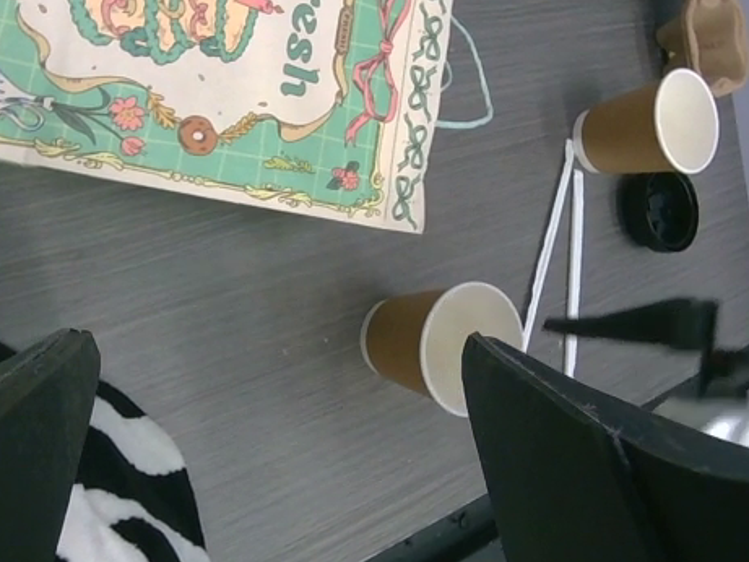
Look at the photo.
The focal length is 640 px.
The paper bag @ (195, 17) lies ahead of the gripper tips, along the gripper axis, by 202 mm.
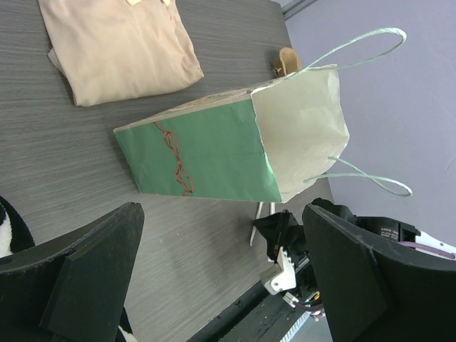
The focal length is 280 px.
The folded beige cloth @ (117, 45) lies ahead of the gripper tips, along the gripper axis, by 348 mm.
